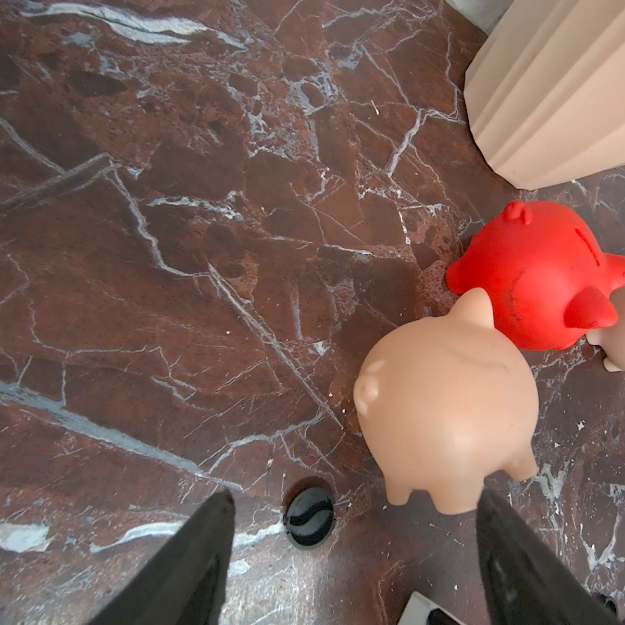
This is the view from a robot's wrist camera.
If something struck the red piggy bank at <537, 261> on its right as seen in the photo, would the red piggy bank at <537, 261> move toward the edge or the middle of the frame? the middle
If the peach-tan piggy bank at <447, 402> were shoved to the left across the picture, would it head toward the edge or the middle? the middle
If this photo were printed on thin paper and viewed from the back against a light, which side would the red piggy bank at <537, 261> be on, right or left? left
